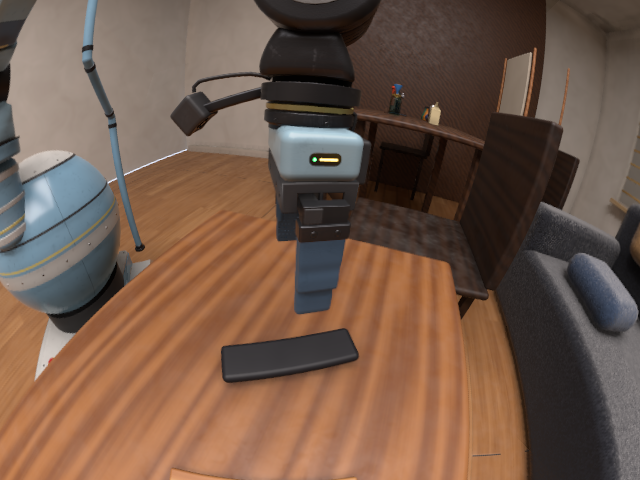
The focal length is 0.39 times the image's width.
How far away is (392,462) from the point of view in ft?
0.675

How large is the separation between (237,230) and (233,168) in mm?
2224

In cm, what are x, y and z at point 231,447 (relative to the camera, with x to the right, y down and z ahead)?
(-10.7, 25.0, 20.9)

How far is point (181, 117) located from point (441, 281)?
556mm

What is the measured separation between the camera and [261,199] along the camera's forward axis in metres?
1.914

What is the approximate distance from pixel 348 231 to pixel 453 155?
252.9 centimetres

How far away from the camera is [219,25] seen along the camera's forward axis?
217.9cm

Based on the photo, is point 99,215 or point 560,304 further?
point 560,304

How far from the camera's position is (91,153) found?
5.878 ft

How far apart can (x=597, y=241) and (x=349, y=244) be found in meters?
1.430

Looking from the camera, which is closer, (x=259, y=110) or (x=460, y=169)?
(x=460, y=169)

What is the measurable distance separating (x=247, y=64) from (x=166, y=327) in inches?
125.66

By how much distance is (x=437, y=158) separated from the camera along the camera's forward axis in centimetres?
172.6

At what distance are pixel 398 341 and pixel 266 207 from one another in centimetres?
158.0

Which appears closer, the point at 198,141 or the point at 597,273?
the point at 597,273

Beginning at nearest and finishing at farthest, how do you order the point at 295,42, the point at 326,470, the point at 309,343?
the point at 295,42, the point at 326,470, the point at 309,343

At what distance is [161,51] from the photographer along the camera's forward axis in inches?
83.40

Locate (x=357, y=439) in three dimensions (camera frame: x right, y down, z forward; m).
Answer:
(0.047, 0.249, 0.235)

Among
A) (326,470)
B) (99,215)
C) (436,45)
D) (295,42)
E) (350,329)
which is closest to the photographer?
(295,42)

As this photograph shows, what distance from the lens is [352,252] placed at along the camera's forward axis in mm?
576

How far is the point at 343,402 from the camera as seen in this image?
0.280 m

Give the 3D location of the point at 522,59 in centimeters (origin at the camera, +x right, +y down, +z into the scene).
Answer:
(134.2, -119.6, 91.3)

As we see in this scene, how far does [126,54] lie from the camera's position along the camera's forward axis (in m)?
1.665
